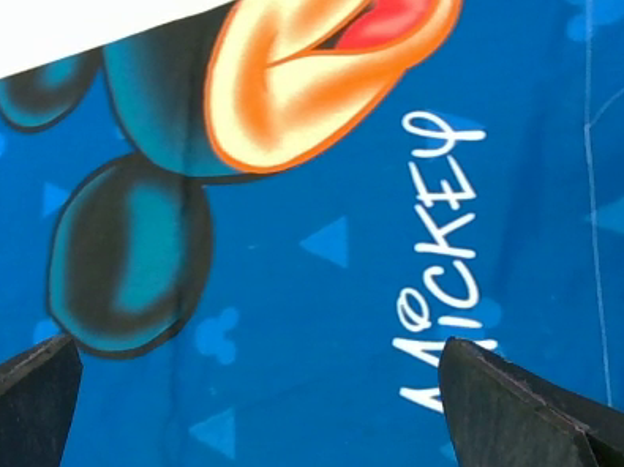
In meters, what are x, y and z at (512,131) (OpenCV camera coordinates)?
(0.104, -0.053, 0.337)

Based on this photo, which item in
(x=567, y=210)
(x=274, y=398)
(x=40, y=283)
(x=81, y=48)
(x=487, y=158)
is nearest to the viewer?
(x=567, y=210)

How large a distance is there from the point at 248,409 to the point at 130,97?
0.25 meters

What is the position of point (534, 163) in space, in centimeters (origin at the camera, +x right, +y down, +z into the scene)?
(11.2, -3.5, 32.8)

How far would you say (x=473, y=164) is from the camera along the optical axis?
0.34 m

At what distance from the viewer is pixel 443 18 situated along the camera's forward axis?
0.37 m

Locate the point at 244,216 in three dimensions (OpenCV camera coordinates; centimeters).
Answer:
(-4.4, -1.0, 39.8)

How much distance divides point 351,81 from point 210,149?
10.5 cm

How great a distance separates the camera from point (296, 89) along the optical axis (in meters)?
0.40

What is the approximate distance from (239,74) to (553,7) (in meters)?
0.19

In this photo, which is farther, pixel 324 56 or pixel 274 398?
pixel 324 56

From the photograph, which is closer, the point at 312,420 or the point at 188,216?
the point at 312,420

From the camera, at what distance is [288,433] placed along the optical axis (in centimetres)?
35.7

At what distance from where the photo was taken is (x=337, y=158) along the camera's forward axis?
1.241ft

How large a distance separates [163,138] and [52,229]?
0.399ft

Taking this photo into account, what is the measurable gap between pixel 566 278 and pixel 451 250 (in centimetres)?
5.7

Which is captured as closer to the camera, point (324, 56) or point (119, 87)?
point (324, 56)

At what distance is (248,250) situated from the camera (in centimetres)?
39.1

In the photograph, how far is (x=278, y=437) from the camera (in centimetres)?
35.9

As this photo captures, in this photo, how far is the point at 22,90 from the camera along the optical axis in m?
0.52

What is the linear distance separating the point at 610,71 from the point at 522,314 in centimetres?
12.7

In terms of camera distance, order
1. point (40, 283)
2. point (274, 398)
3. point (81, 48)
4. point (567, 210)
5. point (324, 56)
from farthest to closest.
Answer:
point (81, 48), point (40, 283), point (324, 56), point (274, 398), point (567, 210)

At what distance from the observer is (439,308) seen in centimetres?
33.3
